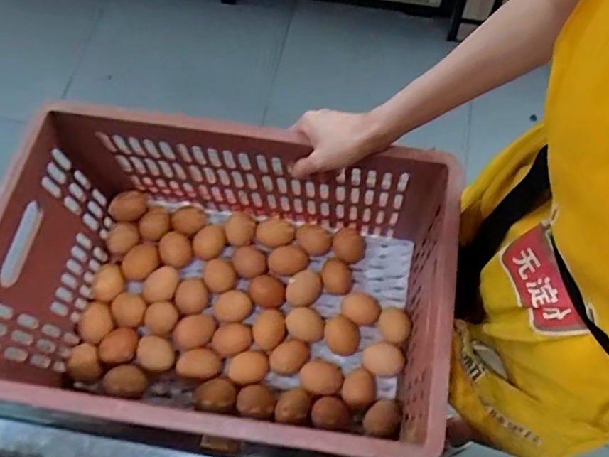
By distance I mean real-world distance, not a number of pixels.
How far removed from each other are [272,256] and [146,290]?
0.554 feet

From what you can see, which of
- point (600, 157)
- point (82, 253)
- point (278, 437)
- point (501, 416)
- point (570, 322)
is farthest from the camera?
point (82, 253)

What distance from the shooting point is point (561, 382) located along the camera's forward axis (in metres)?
0.437

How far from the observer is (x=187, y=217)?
775 mm

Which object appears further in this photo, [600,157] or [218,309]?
[218,309]

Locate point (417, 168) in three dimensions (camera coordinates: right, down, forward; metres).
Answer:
(0.124, -0.066, 0.571)

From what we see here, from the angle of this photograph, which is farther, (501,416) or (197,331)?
(197,331)

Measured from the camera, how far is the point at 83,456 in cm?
50.8

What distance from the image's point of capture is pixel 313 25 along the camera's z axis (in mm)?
1571

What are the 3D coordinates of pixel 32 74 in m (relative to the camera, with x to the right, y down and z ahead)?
(-0.785, -0.449, 1.613)

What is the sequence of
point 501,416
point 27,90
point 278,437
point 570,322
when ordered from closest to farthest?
point 570,322 < point 278,437 < point 501,416 < point 27,90

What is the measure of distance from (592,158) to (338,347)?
495 millimetres

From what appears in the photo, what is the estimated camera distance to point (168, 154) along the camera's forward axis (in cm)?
65.3

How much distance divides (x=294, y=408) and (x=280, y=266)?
188 millimetres

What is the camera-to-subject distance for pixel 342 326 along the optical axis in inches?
27.69

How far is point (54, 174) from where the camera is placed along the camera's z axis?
64.2 centimetres

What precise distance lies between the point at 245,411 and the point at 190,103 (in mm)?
1141

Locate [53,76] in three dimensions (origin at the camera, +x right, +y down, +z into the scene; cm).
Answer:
(-71.8, -44.0, 159.7)

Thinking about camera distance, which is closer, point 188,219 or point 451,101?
point 451,101

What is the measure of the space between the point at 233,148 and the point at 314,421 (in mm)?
338

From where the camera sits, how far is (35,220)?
61.5 centimetres

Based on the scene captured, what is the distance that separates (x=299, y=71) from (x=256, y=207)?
0.958 metres

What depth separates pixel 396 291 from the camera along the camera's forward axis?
2.431ft
